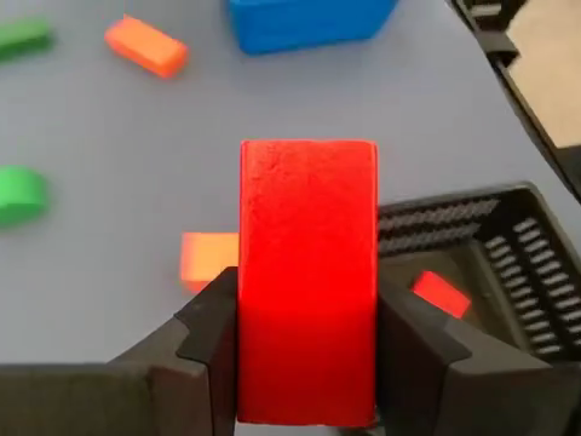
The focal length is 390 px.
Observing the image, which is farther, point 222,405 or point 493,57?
point 493,57

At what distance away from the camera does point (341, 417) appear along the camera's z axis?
8.1cm

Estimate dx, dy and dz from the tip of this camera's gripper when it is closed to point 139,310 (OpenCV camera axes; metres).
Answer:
(-0.093, 0.036, 0.120)

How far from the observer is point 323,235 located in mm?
85

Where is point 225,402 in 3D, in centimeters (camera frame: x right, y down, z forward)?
(-1.3, 3.7, 7.6)

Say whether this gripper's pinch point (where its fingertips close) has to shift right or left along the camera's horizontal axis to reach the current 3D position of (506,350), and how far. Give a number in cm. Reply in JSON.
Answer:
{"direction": "right", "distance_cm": 3.2}

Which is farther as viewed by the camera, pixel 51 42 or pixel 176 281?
pixel 51 42

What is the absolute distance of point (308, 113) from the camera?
0.32 metres

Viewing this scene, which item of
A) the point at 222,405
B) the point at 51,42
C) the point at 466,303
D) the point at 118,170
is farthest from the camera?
the point at 51,42

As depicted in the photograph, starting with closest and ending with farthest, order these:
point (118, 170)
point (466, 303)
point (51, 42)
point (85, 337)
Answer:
point (85, 337) < point (466, 303) < point (118, 170) < point (51, 42)

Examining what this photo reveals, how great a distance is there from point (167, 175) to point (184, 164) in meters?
0.01

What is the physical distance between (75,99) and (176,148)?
3.64 inches

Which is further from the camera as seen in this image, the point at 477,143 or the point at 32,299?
the point at 477,143

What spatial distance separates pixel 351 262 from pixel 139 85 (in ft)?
0.94

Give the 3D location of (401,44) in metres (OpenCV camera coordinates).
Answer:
(0.100, -0.159, 0.366)

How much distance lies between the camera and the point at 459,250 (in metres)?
0.27

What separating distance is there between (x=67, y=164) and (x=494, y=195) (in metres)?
0.28

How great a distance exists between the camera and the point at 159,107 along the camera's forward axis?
0.983ft

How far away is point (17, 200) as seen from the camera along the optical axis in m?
0.23

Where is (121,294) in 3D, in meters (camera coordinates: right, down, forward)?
(-0.104, 0.047, 0.232)

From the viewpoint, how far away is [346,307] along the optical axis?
83 millimetres

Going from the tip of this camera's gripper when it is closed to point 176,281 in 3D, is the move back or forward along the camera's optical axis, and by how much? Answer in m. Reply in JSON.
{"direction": "forward", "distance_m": 0.131}

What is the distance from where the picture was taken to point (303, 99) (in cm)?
32.1

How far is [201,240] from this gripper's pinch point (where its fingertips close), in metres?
0.13

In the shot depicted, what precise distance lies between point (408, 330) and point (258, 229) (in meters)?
0.04

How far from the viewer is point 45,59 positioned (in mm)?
307

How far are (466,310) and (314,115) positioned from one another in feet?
0.58
